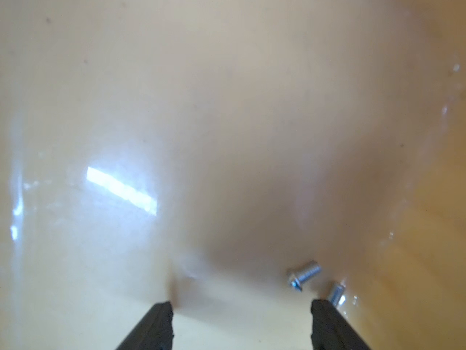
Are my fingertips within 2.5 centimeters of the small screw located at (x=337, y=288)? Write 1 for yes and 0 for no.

0

